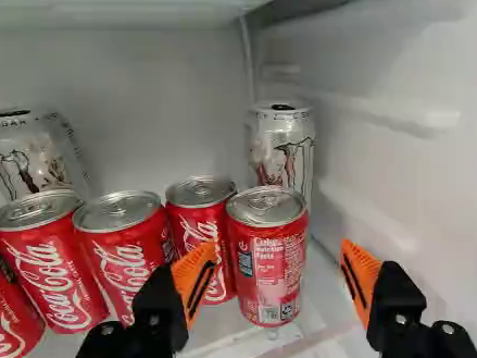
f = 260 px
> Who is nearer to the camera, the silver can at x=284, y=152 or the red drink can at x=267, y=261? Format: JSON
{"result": "red drink can"}
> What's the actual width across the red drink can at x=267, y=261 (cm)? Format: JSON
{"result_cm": 5.4}
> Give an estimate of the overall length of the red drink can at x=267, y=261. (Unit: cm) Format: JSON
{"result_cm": 11.0}
